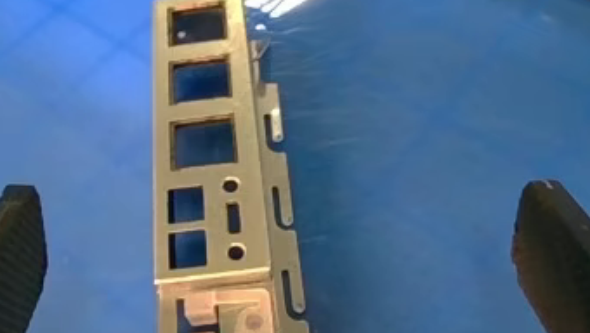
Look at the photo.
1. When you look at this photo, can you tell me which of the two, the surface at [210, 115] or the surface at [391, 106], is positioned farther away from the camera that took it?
the surface at [391, 106]
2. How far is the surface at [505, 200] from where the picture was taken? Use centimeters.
20.3 cm
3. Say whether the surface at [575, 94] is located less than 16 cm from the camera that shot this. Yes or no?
no
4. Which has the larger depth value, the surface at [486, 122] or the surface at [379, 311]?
the surface at [486, 122]
